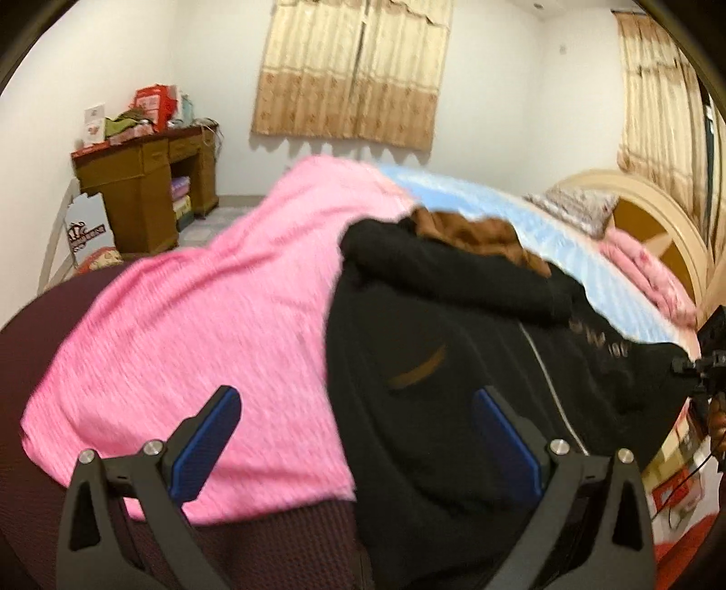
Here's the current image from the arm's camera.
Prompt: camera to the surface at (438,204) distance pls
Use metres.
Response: The estimated depth of the surface at (438,204) from the camera is 0.817 m.

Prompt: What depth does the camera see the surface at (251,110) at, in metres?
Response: Along the camera's viewing axis, the surface at (251,110) is 1.634 m out.

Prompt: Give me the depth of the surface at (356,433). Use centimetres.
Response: The distance between the lens and the surface at (356,433) is 17.6 cm.

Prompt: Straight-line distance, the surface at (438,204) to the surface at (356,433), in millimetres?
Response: Taking depth into account, the surface at (438,204) and the surface at (356,433) are 811 mm apart.

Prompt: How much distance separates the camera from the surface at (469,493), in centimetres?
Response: The camera sees the surface at (469,493) at a depth of 15.1 cm.

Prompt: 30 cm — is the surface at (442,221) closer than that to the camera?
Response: no

